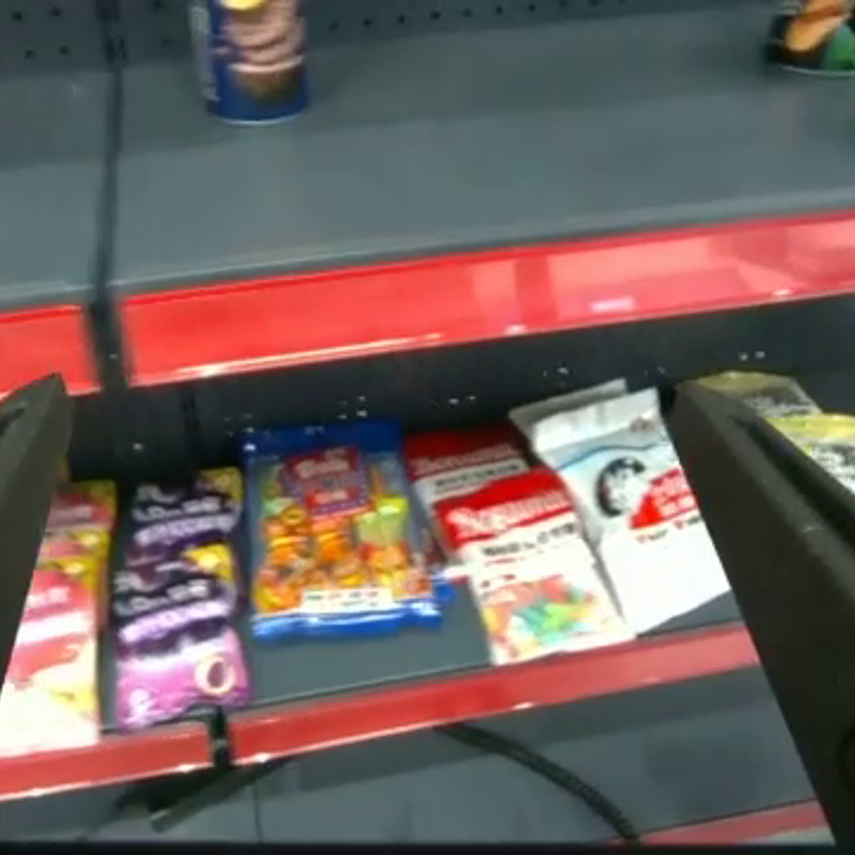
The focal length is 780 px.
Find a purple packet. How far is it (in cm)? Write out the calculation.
Pixel: (179, 651)
Opposite edges: (112, 601), (235, 596)
Apparent size = √((235 - 112)² + (601 - 596)²) = 123 px
Actual size ≈ 11.0 cm
Depth = focal length × actual size / apparent size = 780 × 11.0 / 123 = 69.8 cm
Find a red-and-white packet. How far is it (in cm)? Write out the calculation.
Pixel: (511, 523)
Opposite edges: (496, 481), (565, 653)
Apparent size = √((565 - 496)² + (653 - 481)²) = 185 px
Actual size ≈ 16.6 cm
Depth = focal length × actual size / apparent size = 780 × 16.6 / 185 = 70.0 cm
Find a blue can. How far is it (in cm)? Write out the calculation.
Pixel: (252, 74)
Opposite edges: (198, 61), (305, 61)
Apparent size = 305 - 198 = 107 px
Actual size ≈ 6.2 cm
Depth = focal length × actual size / apparent size = 780 × 6.2 / 107 = 45.2 cm
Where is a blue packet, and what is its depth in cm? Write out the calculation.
Pixel: (343, 583)
Opposite edges: (250, 536), (418, 523)
Apparent size = √((418 - 250)² + (536 - 523)²) = 169 px
Actual size ≈ 15.3 cm
Depth = focal length × actual size / apparent size = 780 × 15.3 / 169 = 70.6 cm
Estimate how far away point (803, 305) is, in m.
0.83
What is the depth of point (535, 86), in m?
0.49
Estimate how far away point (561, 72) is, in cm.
51.0
